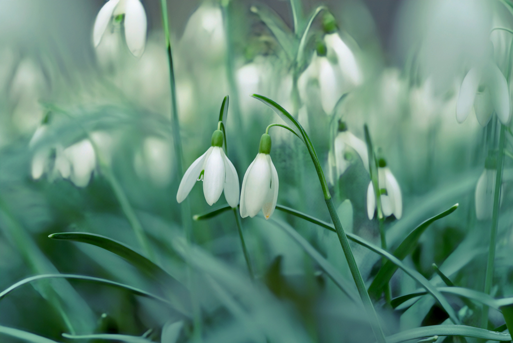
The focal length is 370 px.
Find the real distance, not the image one, between the thin green stalk at (493, 225) and the white snowdrop petal at (272, 191). I need it in cm. Round it. Number only. -> 9
Range to the drooping white flower at (259, 184), in cm? Round it. Number only. -> 11
Estimate, in the real 3D scene, the distance from the spot at pixel (0, 38) to the drooping white flower at (259, 184). I need it in cm. Round it. Number only. -> 14
So which is further, the spot at pixel (65, 119) or the thin green stalk at (493, 225)? -> spot at pixel (65, 119)
